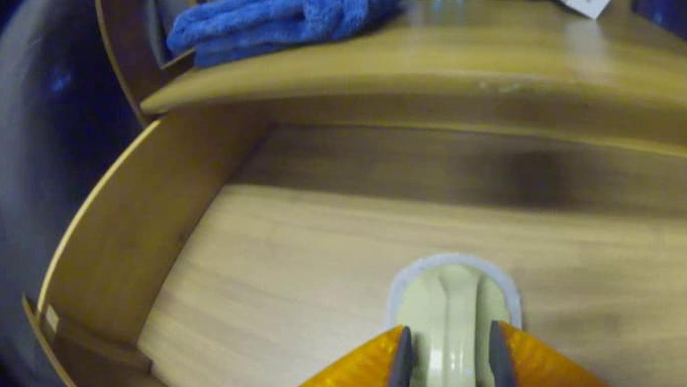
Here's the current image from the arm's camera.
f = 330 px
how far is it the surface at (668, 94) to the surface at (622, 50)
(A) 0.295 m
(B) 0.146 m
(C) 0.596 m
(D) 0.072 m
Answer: (D) 0.072 m
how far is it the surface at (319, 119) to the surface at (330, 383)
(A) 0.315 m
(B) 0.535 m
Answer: (A) 0.315 m
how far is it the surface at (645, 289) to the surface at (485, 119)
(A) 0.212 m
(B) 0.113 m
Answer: (A) 0.212 m
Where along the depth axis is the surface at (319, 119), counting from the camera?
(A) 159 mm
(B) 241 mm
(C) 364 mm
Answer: (C) 364 mm
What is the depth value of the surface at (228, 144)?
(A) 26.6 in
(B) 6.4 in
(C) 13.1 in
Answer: (C) 13.1 in
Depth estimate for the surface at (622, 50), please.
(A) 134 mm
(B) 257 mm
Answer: (A) 134 mm
